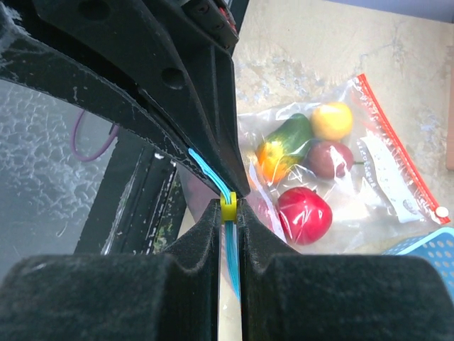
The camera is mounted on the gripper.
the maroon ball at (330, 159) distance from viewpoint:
39.8 cm
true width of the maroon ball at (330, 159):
6.8 cm
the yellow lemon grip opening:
6.3 cm
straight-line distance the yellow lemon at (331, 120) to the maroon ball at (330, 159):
6.0 cm
